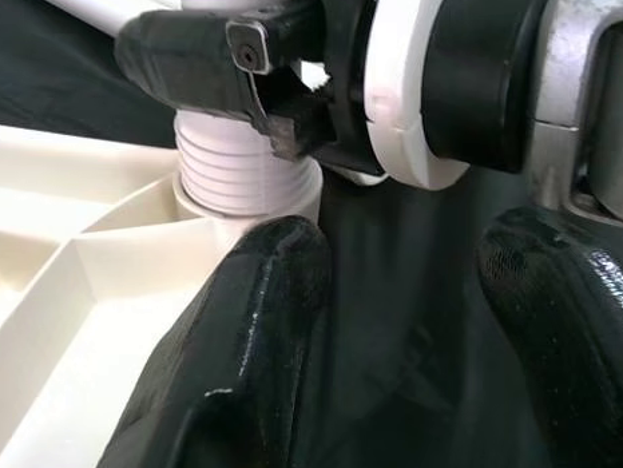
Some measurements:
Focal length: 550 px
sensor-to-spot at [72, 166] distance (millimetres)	240
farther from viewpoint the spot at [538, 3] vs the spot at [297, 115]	spot at [297, 115]
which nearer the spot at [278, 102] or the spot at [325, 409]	spot at [278, 102]
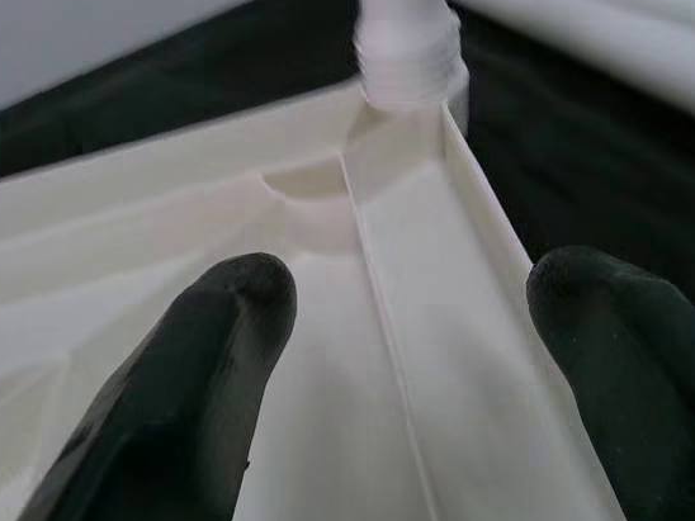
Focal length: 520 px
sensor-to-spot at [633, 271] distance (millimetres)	80
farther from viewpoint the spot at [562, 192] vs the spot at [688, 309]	spot at [562, 192]
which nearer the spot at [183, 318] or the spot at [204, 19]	spot at [183, 318]
